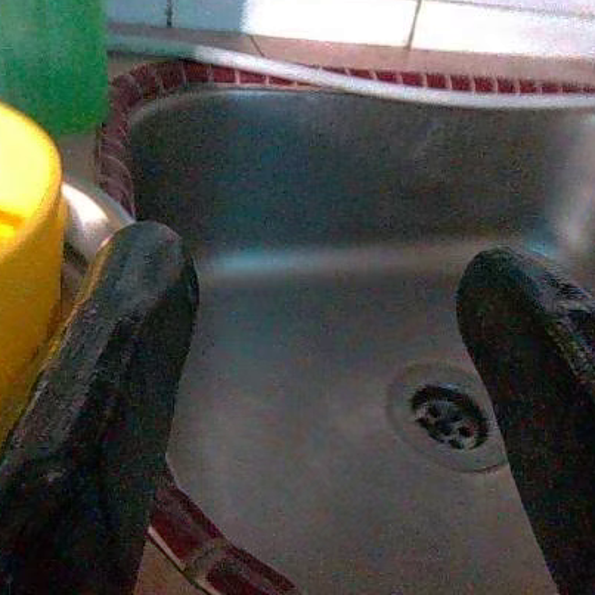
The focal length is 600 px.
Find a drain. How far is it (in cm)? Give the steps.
Location: (448, 414)
Edge pixels: (422, 388), (478, 445)
Span in the image = √((478 - 422)² + (445 - 388)²) = 80 px
True span ≈ 4.8 cm
Distance from the camera = focal length · true span / span in the image = 600 · 4.8 / 80 = 36.0 cm
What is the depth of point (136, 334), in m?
0.070
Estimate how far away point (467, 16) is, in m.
0.487
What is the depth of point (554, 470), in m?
0.072
